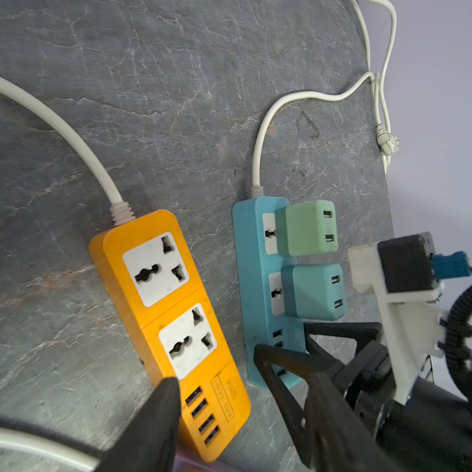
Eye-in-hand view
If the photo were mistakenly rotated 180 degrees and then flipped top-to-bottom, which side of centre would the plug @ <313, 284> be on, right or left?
Left
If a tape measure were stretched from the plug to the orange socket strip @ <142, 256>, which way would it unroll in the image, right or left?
Left
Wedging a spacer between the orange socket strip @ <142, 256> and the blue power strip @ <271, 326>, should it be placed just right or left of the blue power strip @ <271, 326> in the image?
Left
